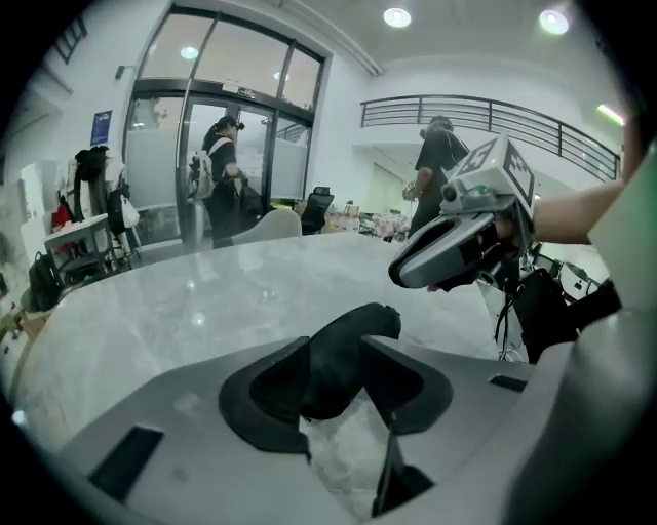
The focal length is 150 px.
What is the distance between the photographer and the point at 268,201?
2879 mm

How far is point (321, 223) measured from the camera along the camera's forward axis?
8.233 feet

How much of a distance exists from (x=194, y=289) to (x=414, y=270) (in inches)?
13.75

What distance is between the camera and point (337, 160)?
3249 millimetres

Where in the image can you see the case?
(359, 323)

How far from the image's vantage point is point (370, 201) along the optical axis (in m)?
4.686

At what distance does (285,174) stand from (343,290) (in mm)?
3387

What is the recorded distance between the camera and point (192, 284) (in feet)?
0.801

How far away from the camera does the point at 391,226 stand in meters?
1.547

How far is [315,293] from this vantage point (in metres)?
0.293

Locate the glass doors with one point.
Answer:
(222,169)

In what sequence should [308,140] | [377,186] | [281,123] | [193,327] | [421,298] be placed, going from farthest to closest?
[377,186], [308,140], [281,123], [421,298], [193,327]

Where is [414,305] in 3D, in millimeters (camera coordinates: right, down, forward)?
(173, 90, 301)

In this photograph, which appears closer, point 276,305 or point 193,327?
point 193,327

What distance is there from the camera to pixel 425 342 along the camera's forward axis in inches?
8.32

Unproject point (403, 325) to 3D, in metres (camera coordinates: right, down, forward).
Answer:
(0.123, 0.109, 0.244)

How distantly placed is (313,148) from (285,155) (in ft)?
2.033

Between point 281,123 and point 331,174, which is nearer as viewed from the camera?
point 281,123

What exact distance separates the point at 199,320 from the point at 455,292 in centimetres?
57.7
